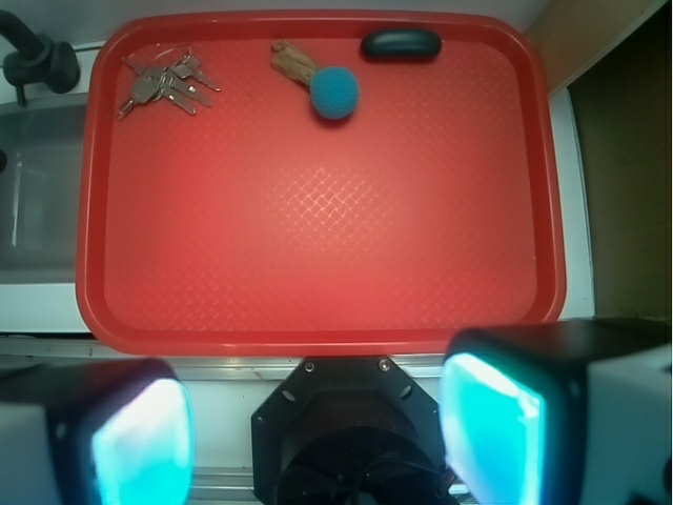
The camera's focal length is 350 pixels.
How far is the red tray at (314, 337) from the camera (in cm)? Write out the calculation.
True size: about 40.3 cm
Edge pixels: (81, 183), (556, 183)
Apparent size = 556 - 81 = 475 px
Depth = focal length * true size / apparent size = 350 * 40.3 / 475 = 29.7 cm
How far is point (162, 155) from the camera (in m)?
0.297
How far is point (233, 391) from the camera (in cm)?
28.4
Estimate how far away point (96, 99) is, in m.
0.288
